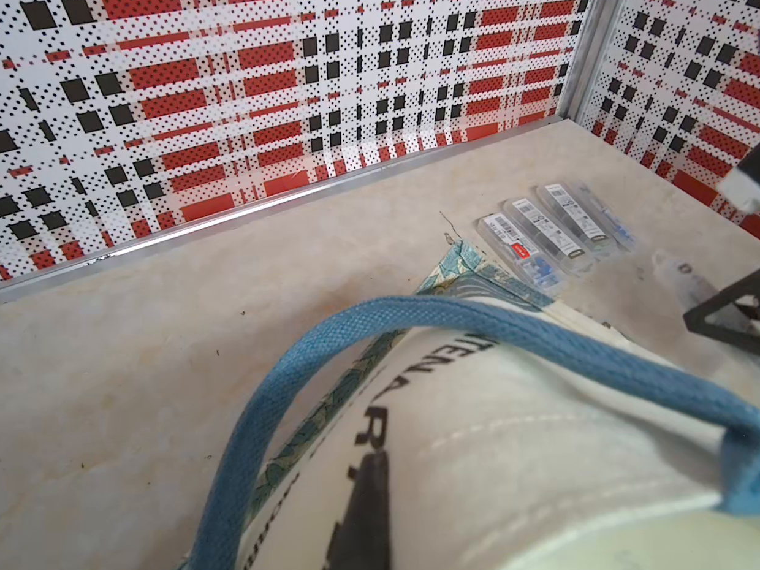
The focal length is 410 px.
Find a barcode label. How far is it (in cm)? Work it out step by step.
Location: (558, 193)
Edges: (550, 185), (600, 239)
Size in the image = √((600 − 550)² + (239 − 185)²) = 74 px
Physical size ≈ 10.6 cm
Depth = focal length × physical size ÷ size in the image = 410 × 10.6 ÷ 74 = 58.7 cm
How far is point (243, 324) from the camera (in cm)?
44.5
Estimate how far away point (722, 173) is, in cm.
64.3
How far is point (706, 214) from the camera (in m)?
0.603
